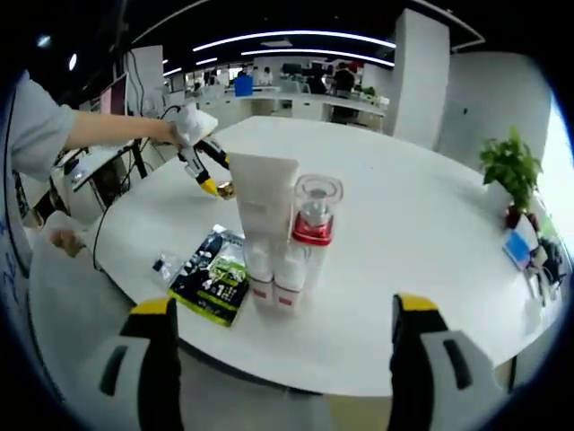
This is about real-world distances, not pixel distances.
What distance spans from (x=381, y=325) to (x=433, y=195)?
0.47 m

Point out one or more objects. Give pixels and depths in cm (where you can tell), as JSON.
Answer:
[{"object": "big round white worktop", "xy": [421, 215], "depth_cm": 36.9}, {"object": "white pillar", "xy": [421, 77]}]

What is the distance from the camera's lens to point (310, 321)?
0.21m

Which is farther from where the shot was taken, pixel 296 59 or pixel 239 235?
pixel 296 59

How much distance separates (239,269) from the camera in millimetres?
266

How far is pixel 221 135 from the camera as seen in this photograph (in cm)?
78.3

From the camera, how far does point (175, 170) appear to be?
527mm

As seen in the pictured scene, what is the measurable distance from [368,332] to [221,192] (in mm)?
393

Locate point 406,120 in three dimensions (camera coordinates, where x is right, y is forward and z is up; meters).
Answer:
(1.668, 1.912, 1.266)

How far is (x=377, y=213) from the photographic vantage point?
1.227 feet

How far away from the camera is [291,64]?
383.0 centimetres

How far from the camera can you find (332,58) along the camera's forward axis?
360.6 cm

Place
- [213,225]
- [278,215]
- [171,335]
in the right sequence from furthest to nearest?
1. [213,225]
2. [278,215]
3. [171,335]

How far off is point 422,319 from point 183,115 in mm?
394

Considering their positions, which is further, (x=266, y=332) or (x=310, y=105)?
(x=310, y=105)

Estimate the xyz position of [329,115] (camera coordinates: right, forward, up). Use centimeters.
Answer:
(68.5, 246.5, 147.0)

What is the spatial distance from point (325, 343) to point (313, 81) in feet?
14.09

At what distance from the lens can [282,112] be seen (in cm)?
345.4
